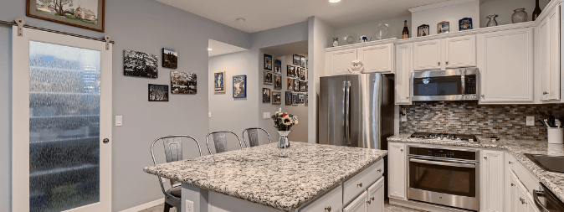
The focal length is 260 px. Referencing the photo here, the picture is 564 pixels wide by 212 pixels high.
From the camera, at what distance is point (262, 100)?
476cm

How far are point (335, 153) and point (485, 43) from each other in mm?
2336

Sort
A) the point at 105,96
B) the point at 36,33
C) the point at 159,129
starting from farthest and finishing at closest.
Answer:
the point at 159,129, the point at 105,96, the point at 36,33

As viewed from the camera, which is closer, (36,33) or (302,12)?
(36,33)

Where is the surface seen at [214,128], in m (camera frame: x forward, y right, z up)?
(5.27, -1.36, -0.46)

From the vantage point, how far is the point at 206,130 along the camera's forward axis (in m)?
3.98

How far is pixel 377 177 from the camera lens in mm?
2094

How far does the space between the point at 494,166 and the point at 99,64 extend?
423cm

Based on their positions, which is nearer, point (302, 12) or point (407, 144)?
point (407, 144)

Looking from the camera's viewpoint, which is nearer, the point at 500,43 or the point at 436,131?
the point at 500,43

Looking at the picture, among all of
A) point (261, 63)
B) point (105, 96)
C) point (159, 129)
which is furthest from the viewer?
point (261, 63)

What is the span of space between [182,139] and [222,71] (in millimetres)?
1998

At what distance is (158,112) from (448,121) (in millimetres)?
3763

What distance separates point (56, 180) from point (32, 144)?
1.34 feet

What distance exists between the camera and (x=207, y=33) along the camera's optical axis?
4004mm

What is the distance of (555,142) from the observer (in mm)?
2611

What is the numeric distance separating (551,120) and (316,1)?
2.78 meters

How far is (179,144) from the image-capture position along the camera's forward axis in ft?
7.07

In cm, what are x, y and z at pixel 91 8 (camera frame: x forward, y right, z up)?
(272, -198, 101)

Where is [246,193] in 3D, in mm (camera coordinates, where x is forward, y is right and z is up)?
(1144, -156, -384)

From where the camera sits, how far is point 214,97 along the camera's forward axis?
534cm

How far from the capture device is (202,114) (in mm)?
3893

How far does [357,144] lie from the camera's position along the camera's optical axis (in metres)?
3.37
